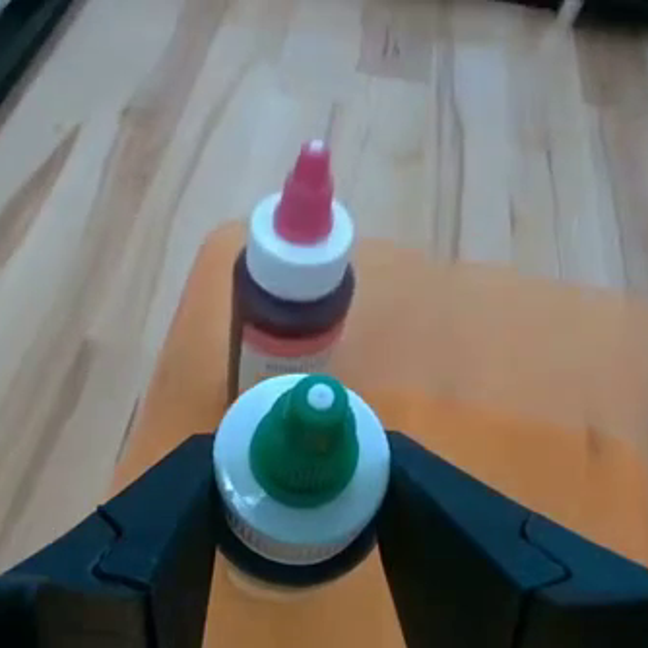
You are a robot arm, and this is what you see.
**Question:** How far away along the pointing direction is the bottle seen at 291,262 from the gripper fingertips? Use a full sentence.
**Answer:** The axial distance from the jaws to the bottle seen at 291,262 is 6.1 cm.

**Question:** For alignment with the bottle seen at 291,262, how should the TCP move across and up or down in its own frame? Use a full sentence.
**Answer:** To center the bottle seen at 291,262 on the tool axis, the gripper moves 0.2 cm to the right and 2.3 cm up.

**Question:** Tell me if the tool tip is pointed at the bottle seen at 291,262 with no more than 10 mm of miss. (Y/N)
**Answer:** N

